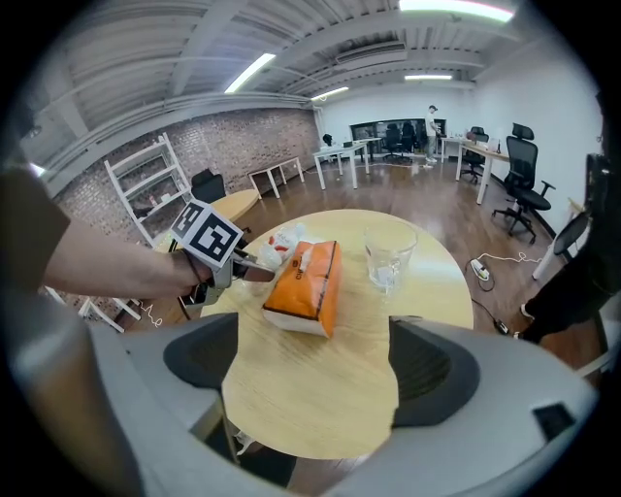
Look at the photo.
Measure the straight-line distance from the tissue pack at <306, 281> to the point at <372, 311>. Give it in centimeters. ~12.1 cm
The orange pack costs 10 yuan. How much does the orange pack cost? The orange pack costs 10 yuan.
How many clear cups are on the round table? There is one clear cup on the round table.
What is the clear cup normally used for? Holding drinks
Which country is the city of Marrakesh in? Morocco
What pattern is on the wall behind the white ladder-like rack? Brick pattern
